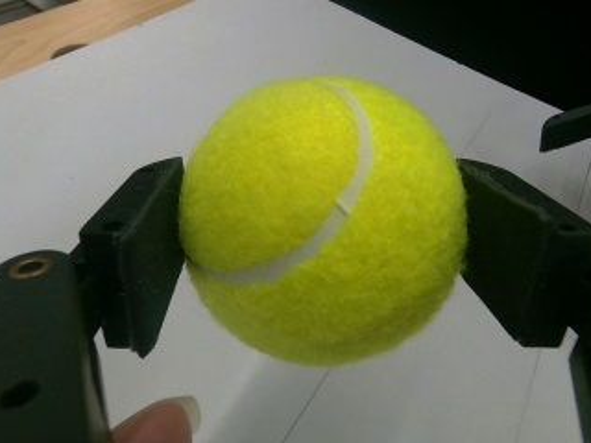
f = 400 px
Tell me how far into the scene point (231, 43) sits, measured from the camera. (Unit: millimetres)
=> 365 millimeters
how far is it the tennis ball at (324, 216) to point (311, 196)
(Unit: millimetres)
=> 5 millimeters
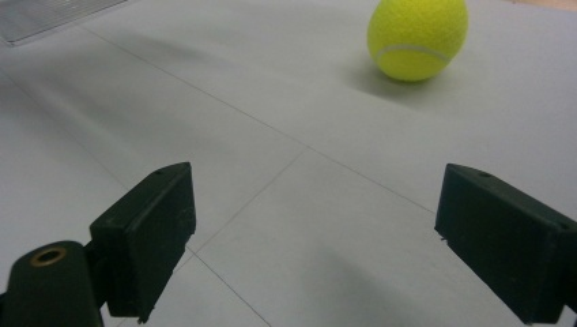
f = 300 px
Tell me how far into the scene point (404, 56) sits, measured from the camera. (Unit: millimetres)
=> 197 millimeters
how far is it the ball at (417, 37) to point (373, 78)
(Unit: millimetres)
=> 53 millimeters
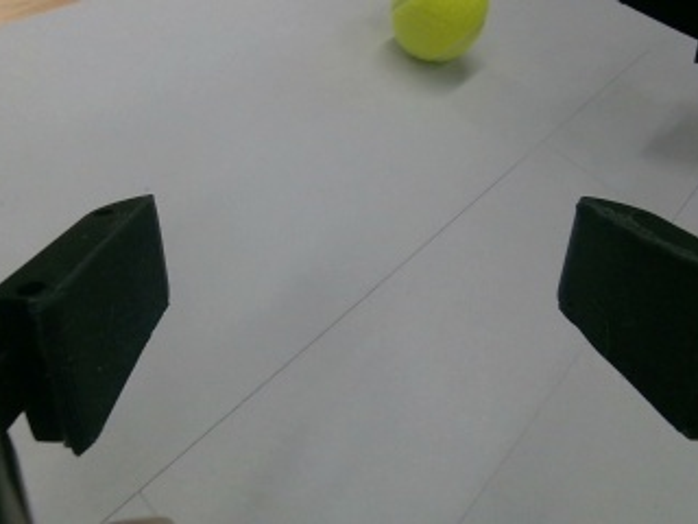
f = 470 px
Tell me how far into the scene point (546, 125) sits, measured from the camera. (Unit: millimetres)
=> 332 millimeters
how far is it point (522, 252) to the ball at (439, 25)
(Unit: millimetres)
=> 160 millimeters
